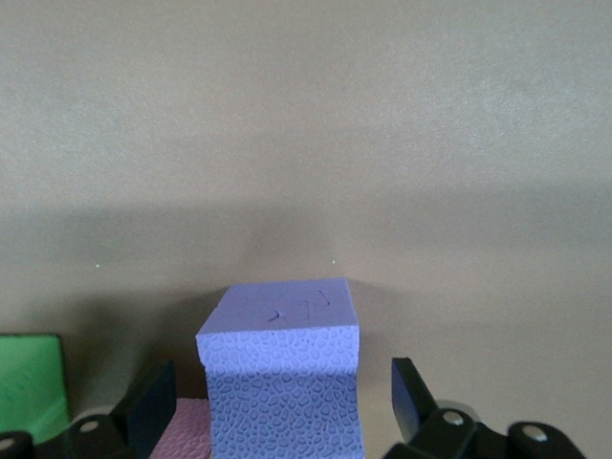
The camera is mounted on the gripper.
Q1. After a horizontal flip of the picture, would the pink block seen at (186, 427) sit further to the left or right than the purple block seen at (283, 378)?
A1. right

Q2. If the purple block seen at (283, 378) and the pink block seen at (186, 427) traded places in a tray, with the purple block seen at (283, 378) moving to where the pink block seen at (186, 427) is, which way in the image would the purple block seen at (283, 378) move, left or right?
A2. left

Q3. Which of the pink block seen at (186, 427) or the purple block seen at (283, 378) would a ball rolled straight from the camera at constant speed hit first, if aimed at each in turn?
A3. the purple block

